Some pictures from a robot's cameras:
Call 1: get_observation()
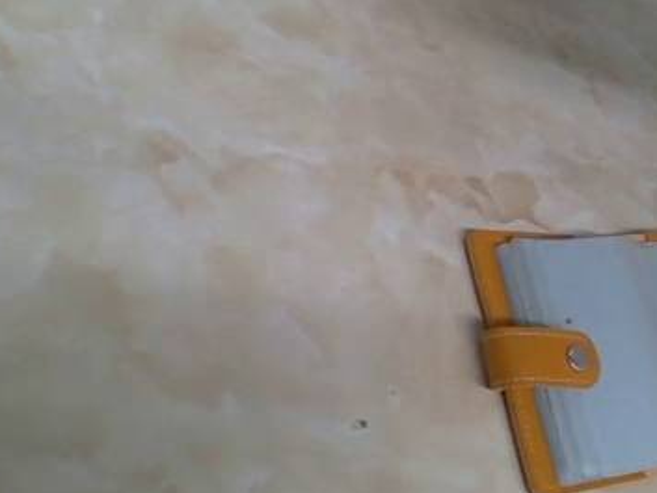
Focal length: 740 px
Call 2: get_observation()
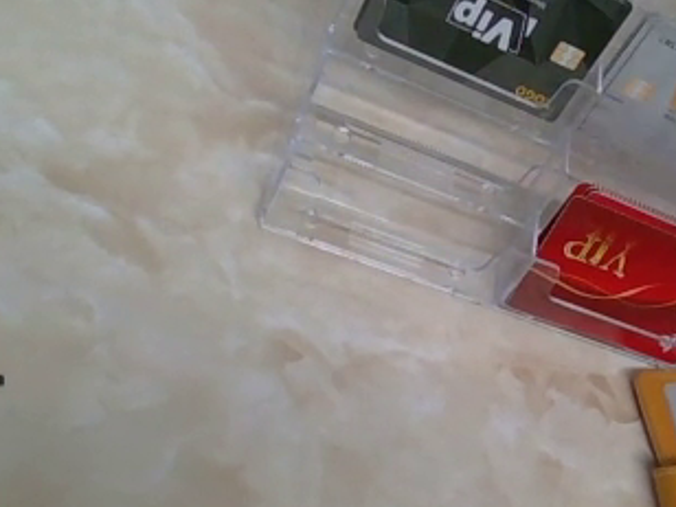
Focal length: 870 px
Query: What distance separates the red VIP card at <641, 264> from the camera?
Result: Its depth is about 32.8 centimetres.
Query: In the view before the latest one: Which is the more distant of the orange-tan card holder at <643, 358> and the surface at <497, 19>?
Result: The surface at <497, 19>, it's more distant.
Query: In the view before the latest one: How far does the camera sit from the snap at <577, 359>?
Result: About 25.7 centimetres from the camera.
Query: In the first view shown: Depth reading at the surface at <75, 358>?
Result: It's roughly 20.5 centimetres from the lens.
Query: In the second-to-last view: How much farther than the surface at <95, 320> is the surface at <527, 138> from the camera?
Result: 12.2 centimetres more distance.
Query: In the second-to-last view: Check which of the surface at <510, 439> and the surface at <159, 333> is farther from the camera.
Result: The surface at <510, 439> lies farther out.
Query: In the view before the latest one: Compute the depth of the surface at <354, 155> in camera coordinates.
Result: Close to 28.2 centimetres.
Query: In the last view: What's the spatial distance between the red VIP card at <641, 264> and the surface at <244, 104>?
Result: Roughly 16.8 centimetres.
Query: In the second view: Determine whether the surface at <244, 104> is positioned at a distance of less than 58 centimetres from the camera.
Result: Yes.
